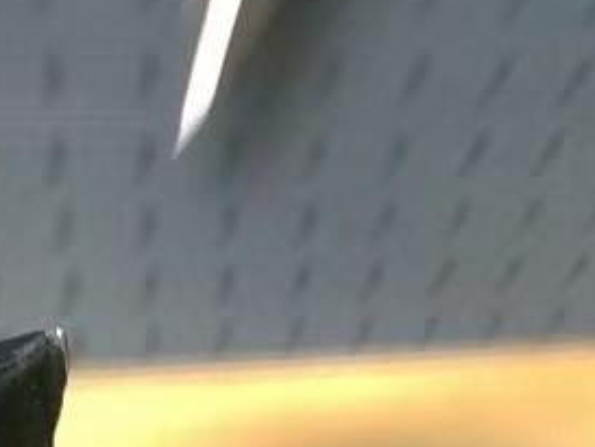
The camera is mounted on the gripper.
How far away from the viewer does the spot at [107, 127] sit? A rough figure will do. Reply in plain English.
Its depth is about 26 cm.
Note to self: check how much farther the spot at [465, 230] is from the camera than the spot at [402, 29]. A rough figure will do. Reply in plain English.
by 6 cm
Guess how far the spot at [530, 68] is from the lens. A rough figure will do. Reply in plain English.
Close to 27 cm.
